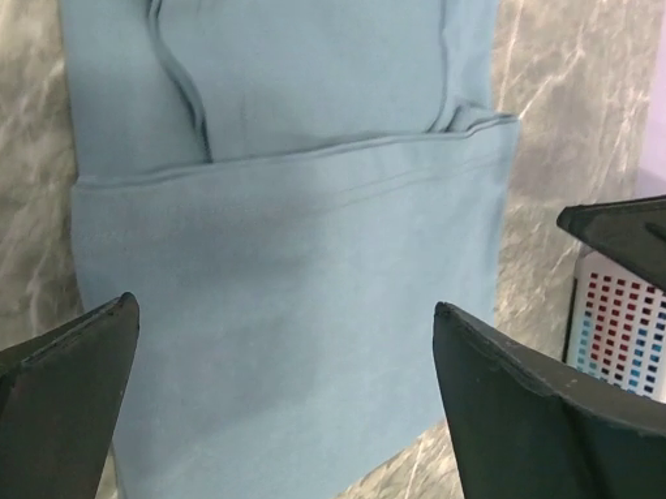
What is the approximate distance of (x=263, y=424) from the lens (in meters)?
0.246

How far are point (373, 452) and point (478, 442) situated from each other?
0.204m

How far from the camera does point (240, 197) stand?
0.718 ft

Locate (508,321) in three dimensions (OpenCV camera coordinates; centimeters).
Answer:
(15.3, 6.3, 45.3)

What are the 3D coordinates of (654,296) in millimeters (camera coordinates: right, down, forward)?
(297, 43, 483)

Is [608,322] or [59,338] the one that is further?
[608,322]

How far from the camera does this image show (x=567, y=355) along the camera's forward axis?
0.571 meters

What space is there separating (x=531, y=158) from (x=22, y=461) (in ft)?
1.377

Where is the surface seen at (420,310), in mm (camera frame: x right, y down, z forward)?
(53, 38, 316)

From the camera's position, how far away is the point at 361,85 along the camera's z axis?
0.863 feet

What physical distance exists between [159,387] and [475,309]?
231 mm

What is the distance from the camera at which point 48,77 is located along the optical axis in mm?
157

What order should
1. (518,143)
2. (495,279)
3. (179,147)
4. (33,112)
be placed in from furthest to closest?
(518,143), (495,279), (179,147), (33,112)

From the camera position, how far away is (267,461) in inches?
9.91

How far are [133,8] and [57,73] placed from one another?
36mm

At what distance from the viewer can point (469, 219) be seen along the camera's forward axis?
343mm

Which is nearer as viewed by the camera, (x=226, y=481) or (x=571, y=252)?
(x=226, y=481)

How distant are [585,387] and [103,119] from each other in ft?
0.537

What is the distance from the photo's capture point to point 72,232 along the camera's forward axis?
0.170 m

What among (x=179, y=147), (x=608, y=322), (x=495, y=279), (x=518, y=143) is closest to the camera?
(x=179, y=147)

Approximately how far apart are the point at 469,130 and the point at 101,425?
0.277m

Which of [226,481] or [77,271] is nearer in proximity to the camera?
[77,271]

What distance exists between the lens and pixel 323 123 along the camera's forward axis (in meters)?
0.249
